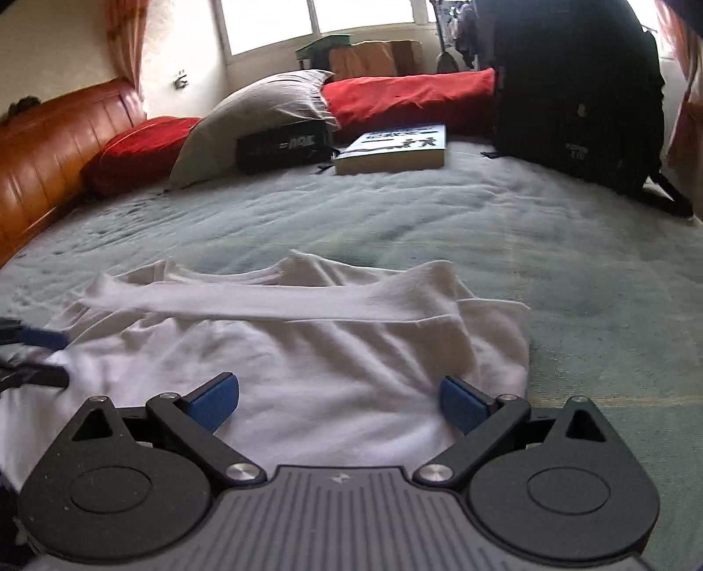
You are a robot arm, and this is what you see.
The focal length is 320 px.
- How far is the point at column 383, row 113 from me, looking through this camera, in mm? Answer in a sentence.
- The point at column 383, row 113 sits 687 millimeters from the camera.
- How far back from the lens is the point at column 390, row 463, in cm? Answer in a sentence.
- The point at column 390, row 463 sits 12.1 centimeters from the camera.
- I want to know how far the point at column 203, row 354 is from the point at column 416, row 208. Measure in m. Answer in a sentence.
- The point at column 203, row 354 and the point at column 416, row 208 are 0.268 meters apart.
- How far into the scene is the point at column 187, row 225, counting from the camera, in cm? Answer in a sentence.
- The point at column 187, row 225 sits 49.5 centimeters from the camera.
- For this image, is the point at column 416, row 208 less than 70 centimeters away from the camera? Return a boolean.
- True
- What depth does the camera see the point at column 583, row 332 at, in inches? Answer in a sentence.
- The point at column 583, row 332 has a depth from the camera of 6.6 inches.
